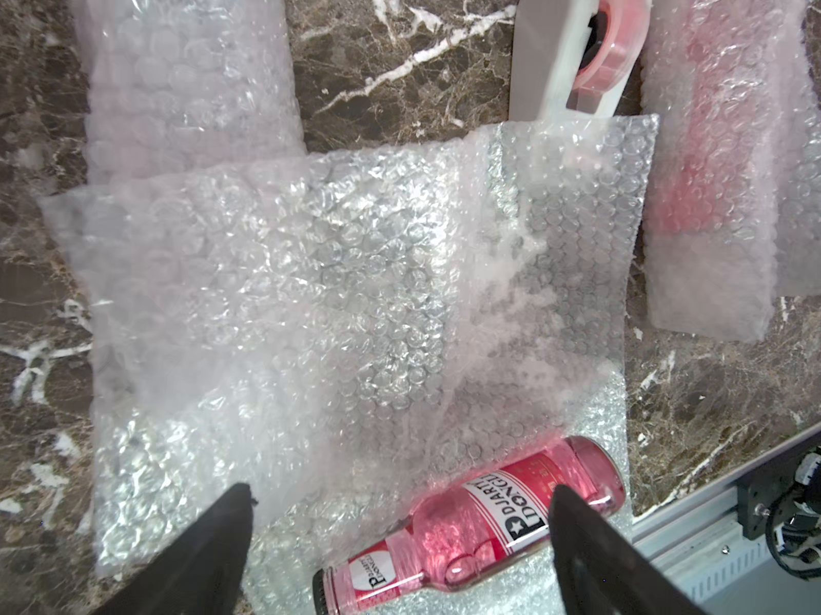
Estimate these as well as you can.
Follow the gripper's pointing line: does it get within 50mm of the red bottle @ (480, 521)? Return JSON.
Answer: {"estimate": false}
Should the end effector go left or right so it's aligned with the bubble wrap @ (750, 223)? Return JSON.
Answer: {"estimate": "right"}
Report the distance the bubble wrap @ (750, 223) lies ahead of the fingertips along the gripper's heading. Use mm. Return JSON.
Answer: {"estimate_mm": 153}
How far is it, along the gripper's heading, from the fingertips to the red bottle @ (480, 521)? Use mm. Return JSON.
Answer: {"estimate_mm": 65}
vertical offset of the bubble wrap @ (750, 223) from the tool axis in the gripper's own frame? Use mm. Return JSON. Count down as positive.
Answer: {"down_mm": -34}
